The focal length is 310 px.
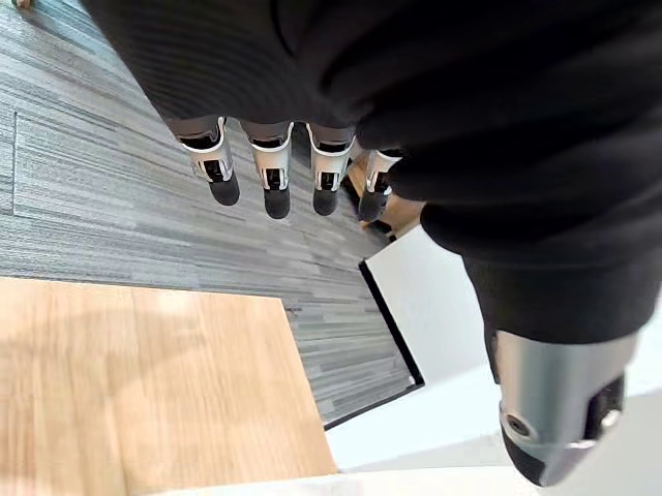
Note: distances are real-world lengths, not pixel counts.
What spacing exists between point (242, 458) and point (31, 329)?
0.524ft

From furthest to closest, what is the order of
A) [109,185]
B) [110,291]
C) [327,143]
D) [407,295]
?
[407,295]
[109,185]
[110,291]
[327,143]

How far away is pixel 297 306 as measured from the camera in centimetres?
116.5

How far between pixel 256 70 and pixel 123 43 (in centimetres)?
2.7

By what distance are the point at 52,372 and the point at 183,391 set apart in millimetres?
77

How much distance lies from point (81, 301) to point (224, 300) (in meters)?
0.107

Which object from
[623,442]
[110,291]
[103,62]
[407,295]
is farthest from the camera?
[407,295]

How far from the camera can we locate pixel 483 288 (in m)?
0.069

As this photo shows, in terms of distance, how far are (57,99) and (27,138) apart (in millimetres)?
208

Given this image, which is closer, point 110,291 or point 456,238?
point 456,238

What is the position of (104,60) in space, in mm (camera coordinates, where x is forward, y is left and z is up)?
(1140, 844, 716)

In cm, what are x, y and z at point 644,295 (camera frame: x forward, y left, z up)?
(5.3, -5.3, -0.6)

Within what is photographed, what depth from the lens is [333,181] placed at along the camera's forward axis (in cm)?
16.7

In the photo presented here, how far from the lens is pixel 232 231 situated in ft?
3.703

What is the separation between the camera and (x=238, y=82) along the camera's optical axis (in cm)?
7.0

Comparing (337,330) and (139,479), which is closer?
(139,479)

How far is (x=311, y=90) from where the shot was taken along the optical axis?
0.067m

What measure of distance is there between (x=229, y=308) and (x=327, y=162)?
193mm

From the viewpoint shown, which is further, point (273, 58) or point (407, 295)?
point (407, 295)

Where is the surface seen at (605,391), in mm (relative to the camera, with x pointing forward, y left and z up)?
(65, -56, -28)

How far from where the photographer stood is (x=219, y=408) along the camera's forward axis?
23.9cm

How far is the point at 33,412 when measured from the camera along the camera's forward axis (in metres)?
0.169

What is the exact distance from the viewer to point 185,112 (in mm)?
84
